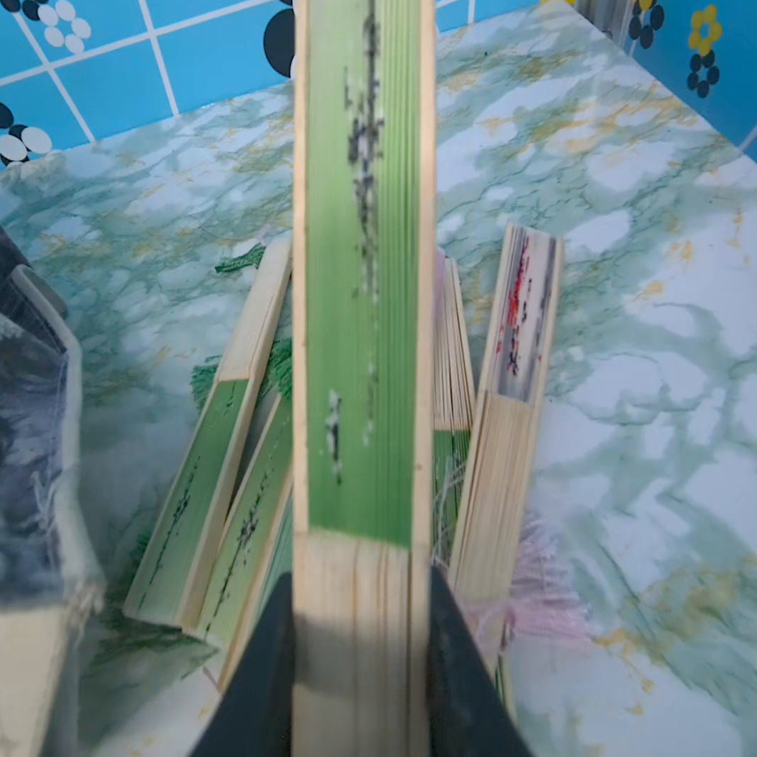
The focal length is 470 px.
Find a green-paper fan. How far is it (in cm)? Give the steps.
Location: (360, 244)
Endpoints: (293, 340), (433, 341)
Apparent size = sqrt((433 - 293)**2 + (341 - 340)**2) = 140 px
True size ~ 2.6 cm
Depth = focal length * true size / apparent size = 470 * 2.6 / 140 = 8.7 cm
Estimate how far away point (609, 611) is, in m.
0.179
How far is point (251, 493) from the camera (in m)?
0.222
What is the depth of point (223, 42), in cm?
44.4
